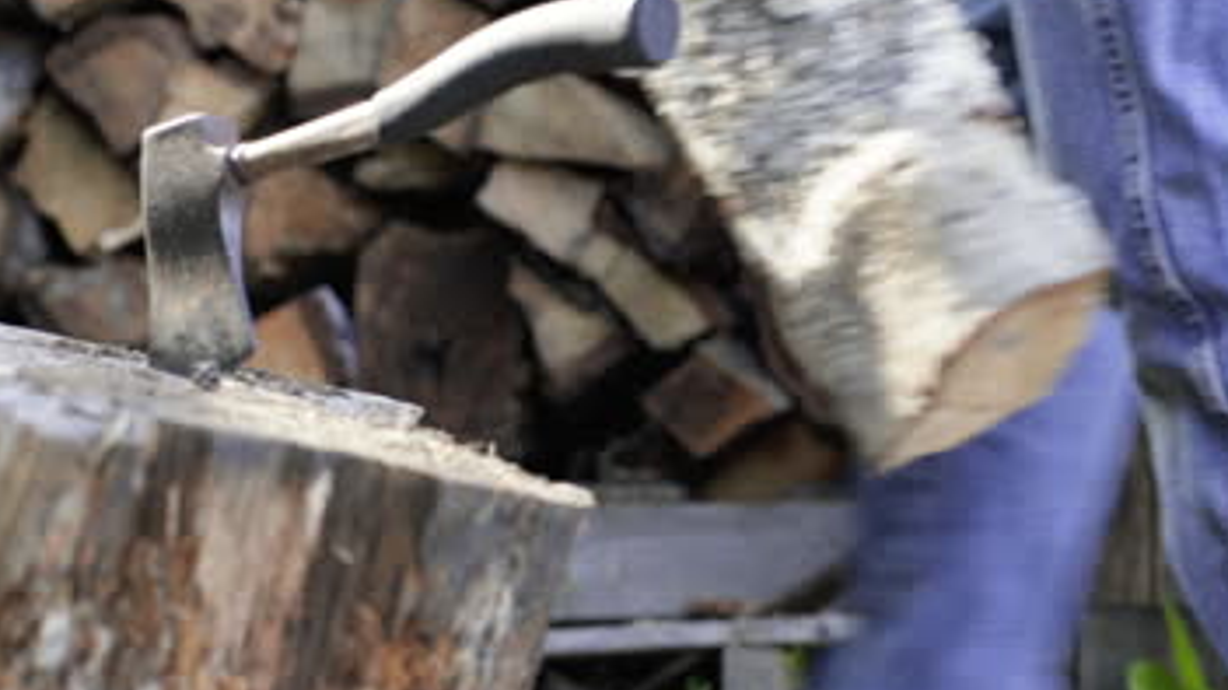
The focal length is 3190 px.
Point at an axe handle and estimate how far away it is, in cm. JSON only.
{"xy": [484, 75], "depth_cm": 173.5}
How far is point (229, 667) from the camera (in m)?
1.67
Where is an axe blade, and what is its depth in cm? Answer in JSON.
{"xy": [194, 246], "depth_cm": 187.3}
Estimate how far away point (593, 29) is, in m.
1.67
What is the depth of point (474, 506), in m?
1.73
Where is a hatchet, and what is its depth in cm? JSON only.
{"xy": [386, 117], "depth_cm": 175.9}
